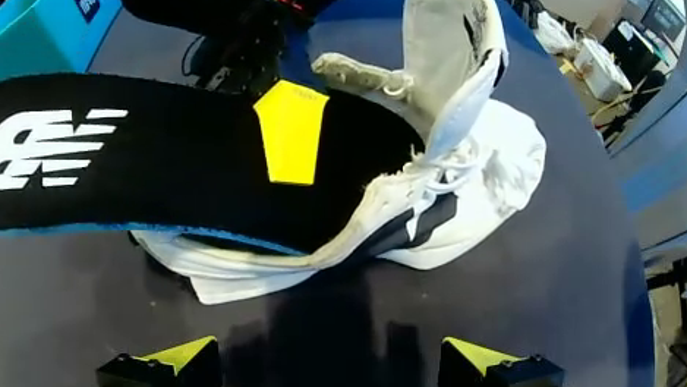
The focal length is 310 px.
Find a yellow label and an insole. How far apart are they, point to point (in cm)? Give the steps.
Yellow label: at (290, 112), depth ≈ 11.4 cm
Insole: at (85, 122), depth ≈ 7.1 cm
Difference in the image plane ≈ 6.3 cm
Depth difference = 11.4 - 7.1 = 4.3 cm
Straight-line distance = √(difference in the image plane² + depth difference²) = √(6.3² + 4.3²) = 7.6 cm
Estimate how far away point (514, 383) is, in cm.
6.0
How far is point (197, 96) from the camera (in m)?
0.100
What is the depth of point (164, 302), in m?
0.197
